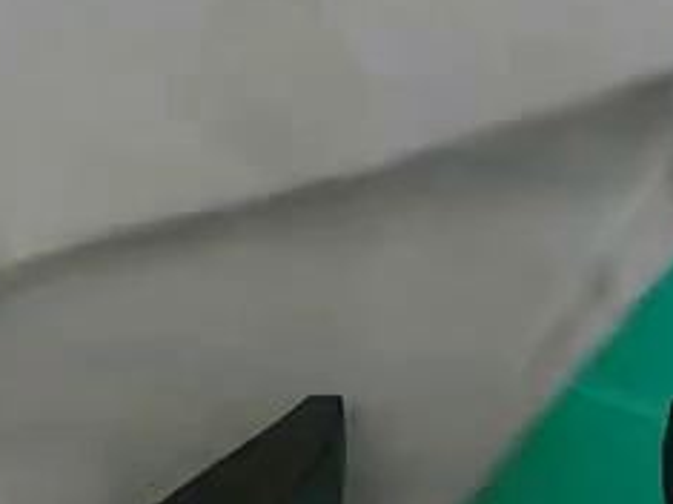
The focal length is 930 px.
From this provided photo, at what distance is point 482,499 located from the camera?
127mm

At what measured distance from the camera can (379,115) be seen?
116 mm

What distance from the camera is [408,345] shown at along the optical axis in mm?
121

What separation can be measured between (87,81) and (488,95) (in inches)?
1.95

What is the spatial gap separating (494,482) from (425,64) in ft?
0.189

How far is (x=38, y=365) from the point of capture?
0.119 meters

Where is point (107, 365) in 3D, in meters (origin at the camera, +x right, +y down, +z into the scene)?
(-0.029, 0.015, 0.120)

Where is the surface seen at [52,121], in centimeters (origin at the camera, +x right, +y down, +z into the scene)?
(-3.4, -1.6, 11.6)

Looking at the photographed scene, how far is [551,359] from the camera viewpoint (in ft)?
0.403

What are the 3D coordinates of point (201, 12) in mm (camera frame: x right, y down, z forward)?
(-16, -29, 117)

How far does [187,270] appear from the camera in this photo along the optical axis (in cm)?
11.9

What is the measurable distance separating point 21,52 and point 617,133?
7.6cm

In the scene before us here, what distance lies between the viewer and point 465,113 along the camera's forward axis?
116mm

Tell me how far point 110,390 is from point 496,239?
0.175 feet

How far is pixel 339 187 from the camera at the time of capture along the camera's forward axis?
0.119 m

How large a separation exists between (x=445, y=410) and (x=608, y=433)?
24 millimetres

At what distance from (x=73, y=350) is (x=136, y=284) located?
0.012 meters

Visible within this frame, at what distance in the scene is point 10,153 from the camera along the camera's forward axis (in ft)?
0.379
